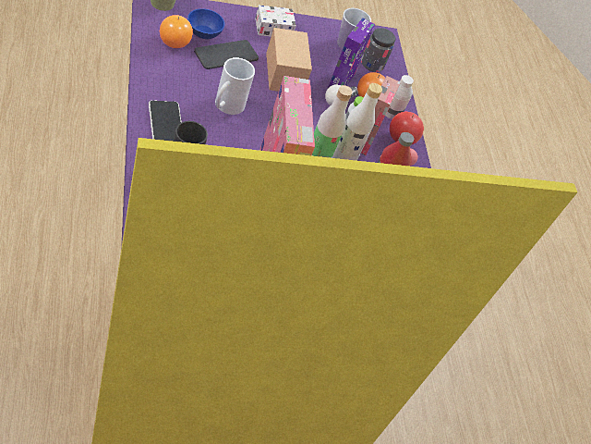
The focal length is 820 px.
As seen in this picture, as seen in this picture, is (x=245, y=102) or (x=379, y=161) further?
(x=245, y=102)

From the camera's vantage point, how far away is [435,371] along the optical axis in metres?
2.77

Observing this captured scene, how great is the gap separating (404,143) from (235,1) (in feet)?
7.12

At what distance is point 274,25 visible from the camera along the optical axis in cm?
213.1

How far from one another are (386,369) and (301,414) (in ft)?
0.96

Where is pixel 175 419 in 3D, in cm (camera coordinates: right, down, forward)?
(-29.5, 48.6, 202.9)

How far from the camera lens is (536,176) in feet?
11.46

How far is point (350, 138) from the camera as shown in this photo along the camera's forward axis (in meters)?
1.87

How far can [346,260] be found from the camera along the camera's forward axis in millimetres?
1534

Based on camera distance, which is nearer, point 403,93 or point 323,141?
point 323,141

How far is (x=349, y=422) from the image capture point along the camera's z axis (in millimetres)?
2139

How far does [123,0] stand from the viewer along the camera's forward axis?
3506mm

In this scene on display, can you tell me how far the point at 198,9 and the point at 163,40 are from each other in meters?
0.15

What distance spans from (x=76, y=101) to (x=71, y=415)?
125.8 centimetres

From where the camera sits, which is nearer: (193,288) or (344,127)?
(193,288)

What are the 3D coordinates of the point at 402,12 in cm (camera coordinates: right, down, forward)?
(51.3, -100.7, 396.5)

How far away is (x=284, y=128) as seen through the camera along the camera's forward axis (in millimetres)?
1556

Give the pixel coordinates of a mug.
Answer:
[235,86]
